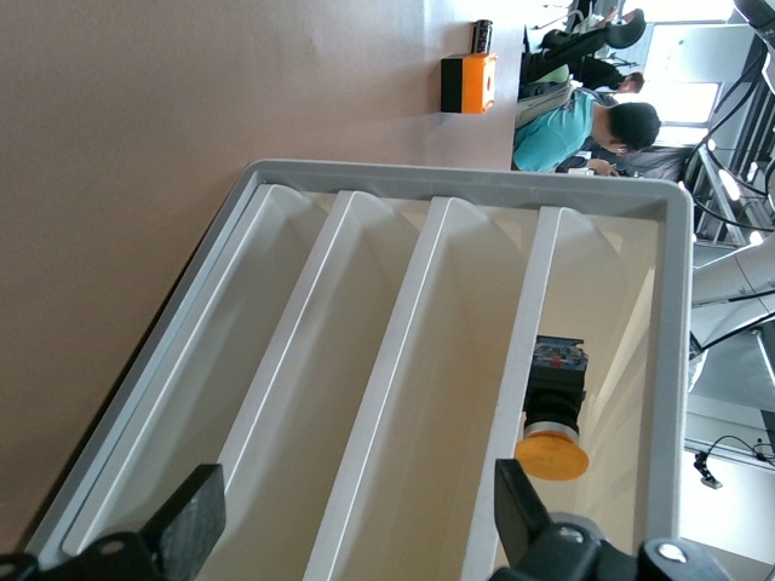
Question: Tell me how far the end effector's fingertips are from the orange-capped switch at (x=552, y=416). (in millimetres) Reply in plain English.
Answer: Distance from the fingertips to the orange-capped switch at (x=552, y=416): 129 millimetres.

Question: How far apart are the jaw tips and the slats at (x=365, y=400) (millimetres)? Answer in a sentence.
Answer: The distance from the fingertips to the slats at (x=365, y=400) is 72 millimetres.

